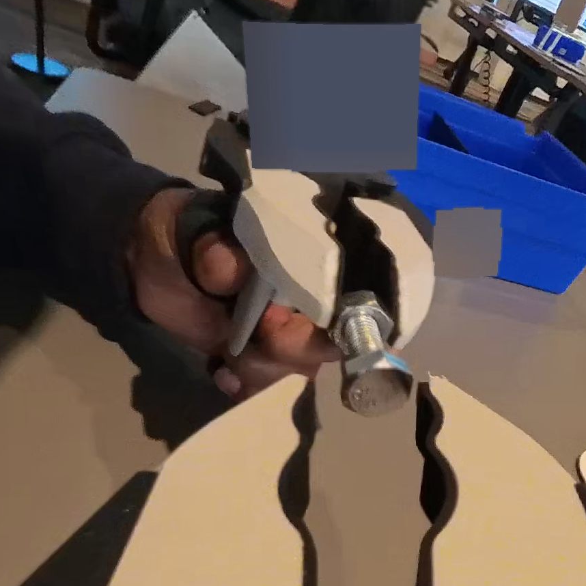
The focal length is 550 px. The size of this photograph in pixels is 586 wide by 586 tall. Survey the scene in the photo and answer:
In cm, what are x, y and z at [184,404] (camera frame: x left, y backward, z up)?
(5.5, -29.0, -6.2)

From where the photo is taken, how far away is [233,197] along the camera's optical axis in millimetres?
196

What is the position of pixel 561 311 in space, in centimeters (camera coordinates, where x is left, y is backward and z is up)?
(-27.1, -53.1, -2.2)

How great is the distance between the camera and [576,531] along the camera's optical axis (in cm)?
7.4

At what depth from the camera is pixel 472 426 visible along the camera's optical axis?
10.2 centimetres

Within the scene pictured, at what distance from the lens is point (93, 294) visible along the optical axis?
1.067 feet

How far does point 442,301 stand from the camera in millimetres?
472

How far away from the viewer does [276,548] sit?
0.074 meters

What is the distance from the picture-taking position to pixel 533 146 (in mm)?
681

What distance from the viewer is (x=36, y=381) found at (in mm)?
279

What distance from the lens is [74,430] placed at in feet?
0.849
